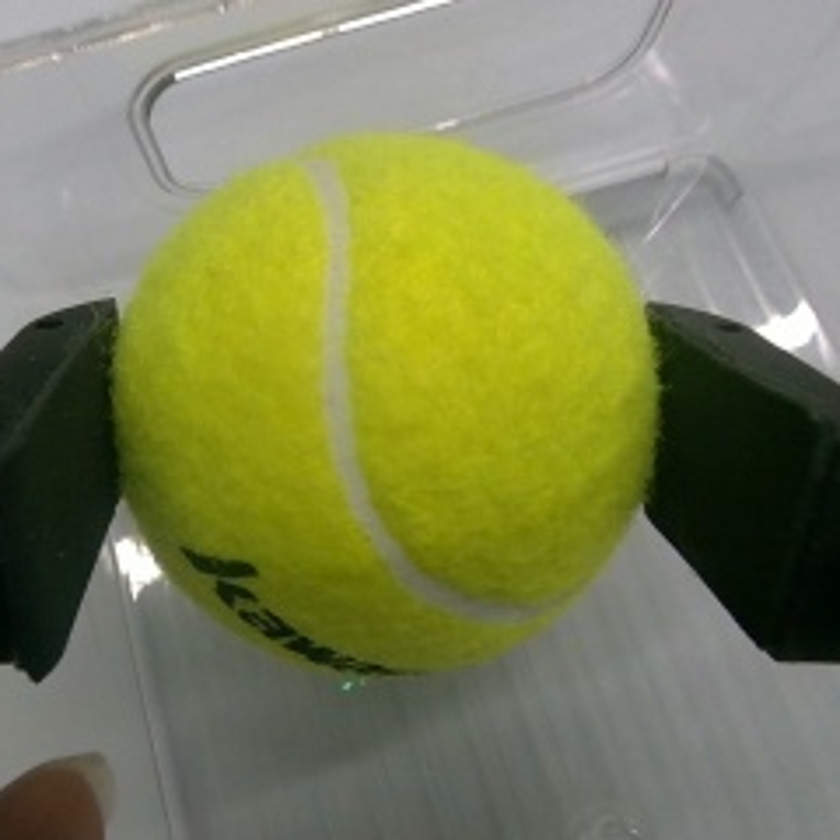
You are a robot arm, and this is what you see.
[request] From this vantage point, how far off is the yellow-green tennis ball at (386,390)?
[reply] It's roughly 7.9 cm from the lens.
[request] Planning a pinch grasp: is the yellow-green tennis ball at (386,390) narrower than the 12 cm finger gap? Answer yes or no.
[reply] yes
